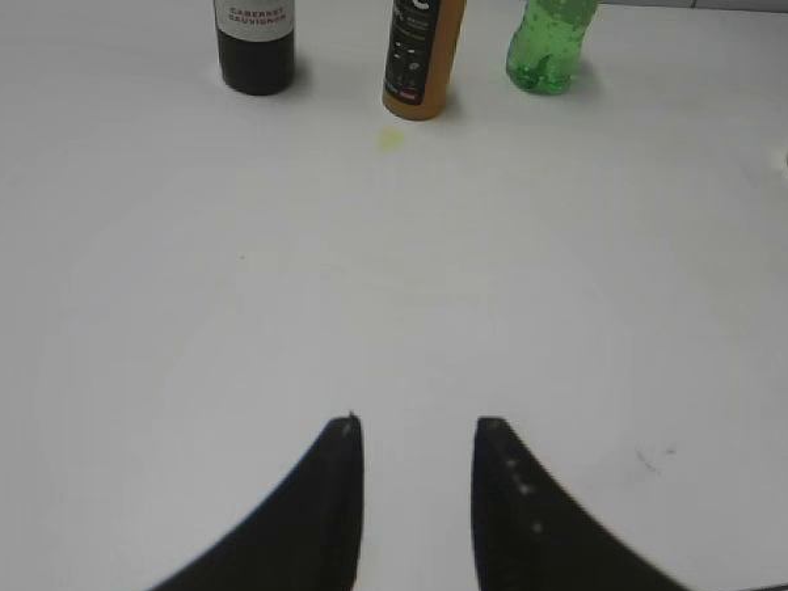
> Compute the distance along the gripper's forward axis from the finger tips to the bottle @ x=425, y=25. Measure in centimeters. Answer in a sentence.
Looking down the gripper's axis, the fingertips are behind the bottle @ x=425, y=25 by 39.2 centimeters.
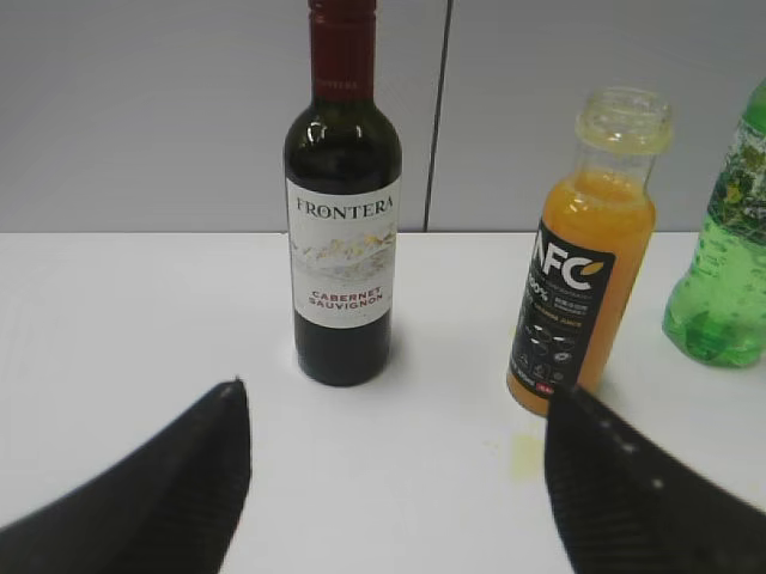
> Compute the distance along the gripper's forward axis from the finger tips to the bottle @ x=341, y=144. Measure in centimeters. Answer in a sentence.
Looking down the gripper's axis, the fingertips are behind the bottle @ x=341, y=144 by 19.2 centimeters.
